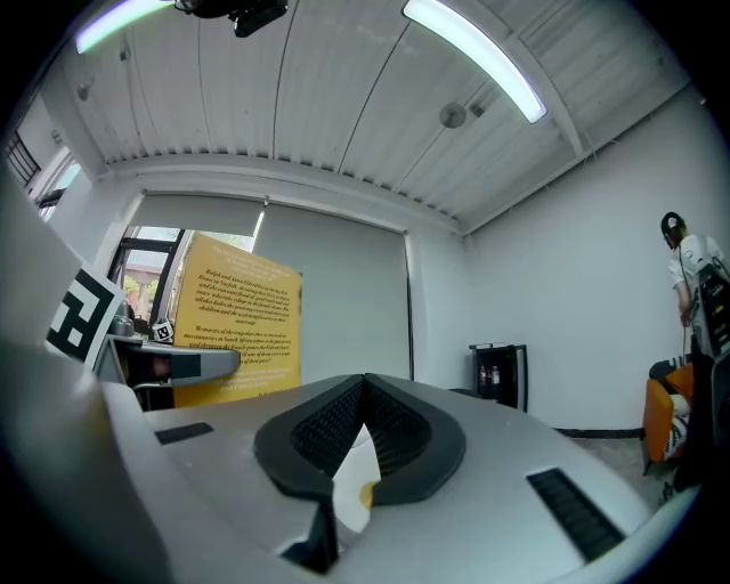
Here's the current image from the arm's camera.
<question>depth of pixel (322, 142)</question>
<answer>Around 134 cm.</answer>
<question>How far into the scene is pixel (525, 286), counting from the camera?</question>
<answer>Roughly 158 cm from the viewpoint.</answer>
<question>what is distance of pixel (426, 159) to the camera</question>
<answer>It's about 149 cm away.</answer>
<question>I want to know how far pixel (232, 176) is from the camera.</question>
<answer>Its depth is about 135 cm.</answer>
